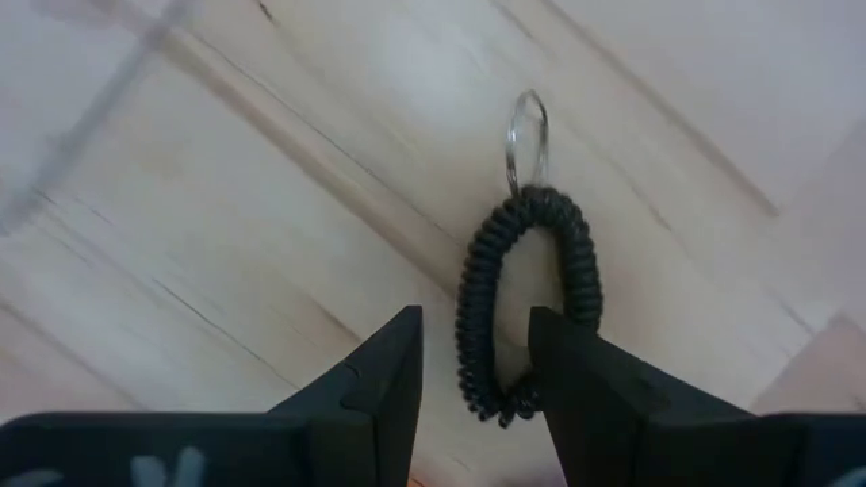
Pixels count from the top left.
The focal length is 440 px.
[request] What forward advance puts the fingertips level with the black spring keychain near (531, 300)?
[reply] 0.5 centimeters
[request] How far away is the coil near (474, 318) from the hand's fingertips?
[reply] 0.1 centimeters
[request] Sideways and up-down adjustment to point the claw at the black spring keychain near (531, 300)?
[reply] right: 1.4 centimeters, up: 0.3 centimeters
